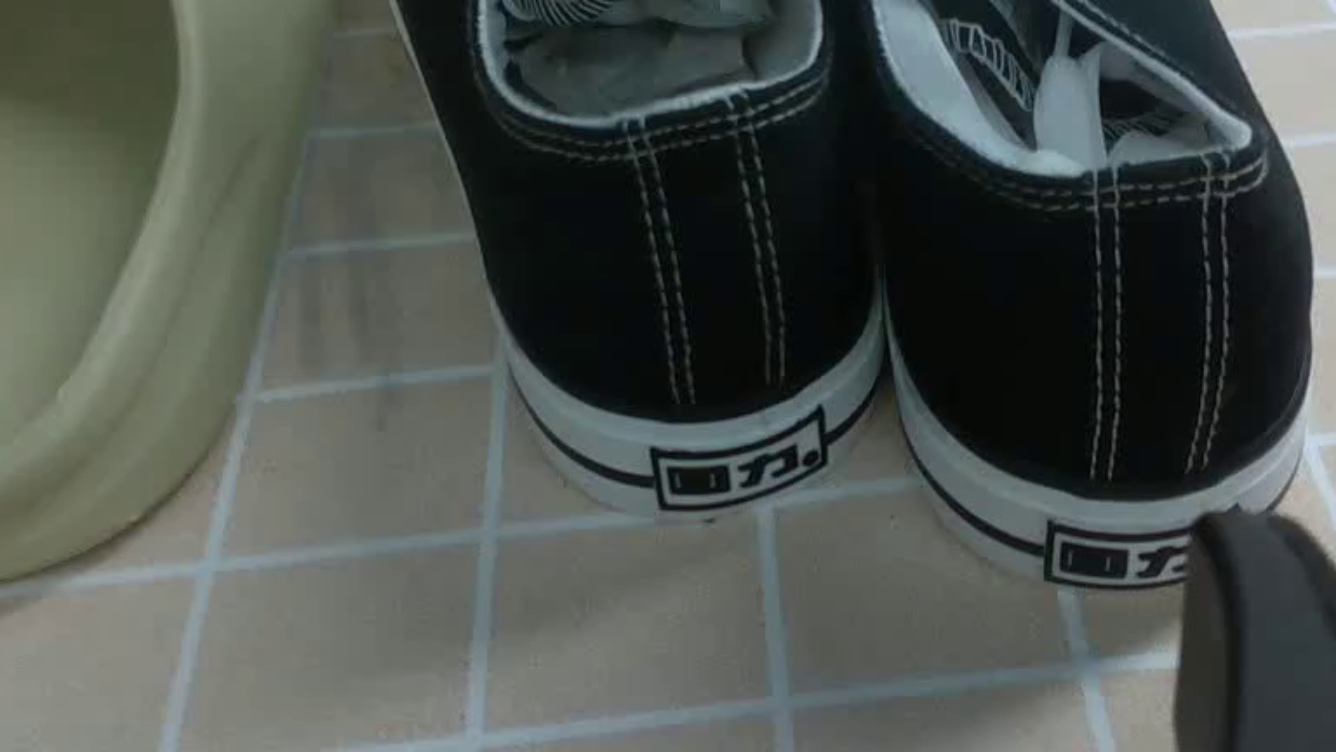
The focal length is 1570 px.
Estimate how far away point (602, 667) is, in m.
0.261
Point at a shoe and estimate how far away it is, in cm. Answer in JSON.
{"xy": [1093, 213], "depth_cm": 21.0}
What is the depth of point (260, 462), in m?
0.299
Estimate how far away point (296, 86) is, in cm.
36.1
